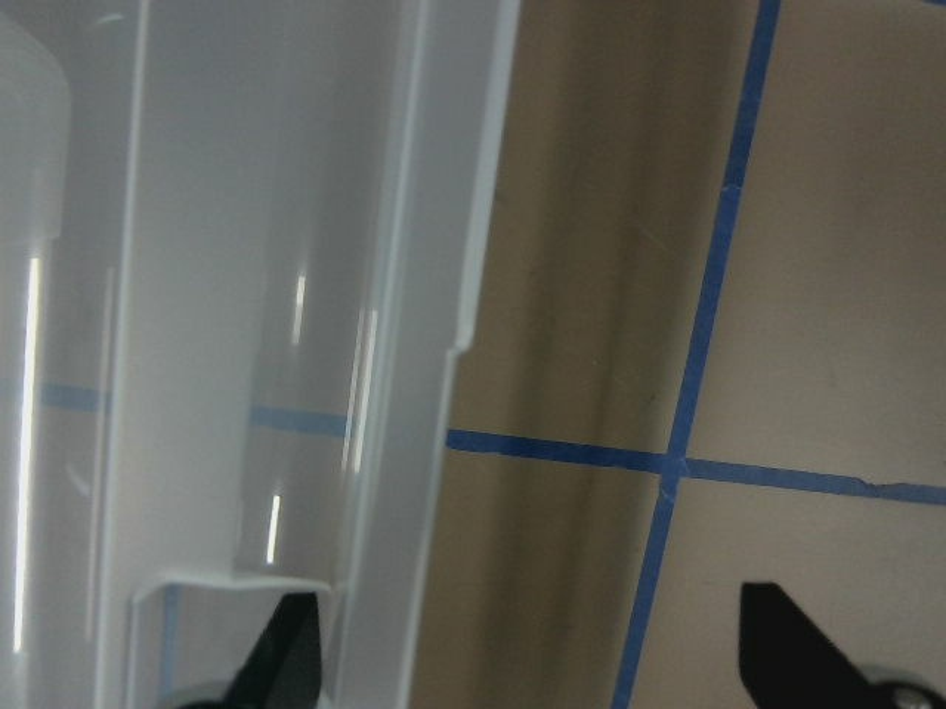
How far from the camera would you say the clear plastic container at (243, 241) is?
approx. 11.6 inches
